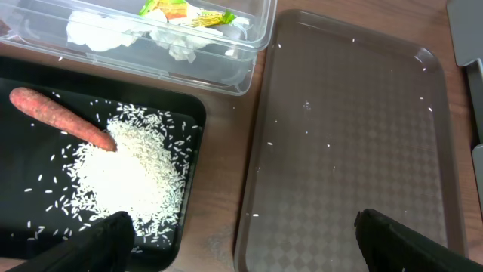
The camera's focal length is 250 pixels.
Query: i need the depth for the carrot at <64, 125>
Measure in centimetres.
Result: 26.7 cm
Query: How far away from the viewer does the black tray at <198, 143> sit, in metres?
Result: 0.307 m
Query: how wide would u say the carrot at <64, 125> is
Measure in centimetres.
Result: 2.3 cm
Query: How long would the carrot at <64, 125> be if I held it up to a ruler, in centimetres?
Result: 12.4 cm
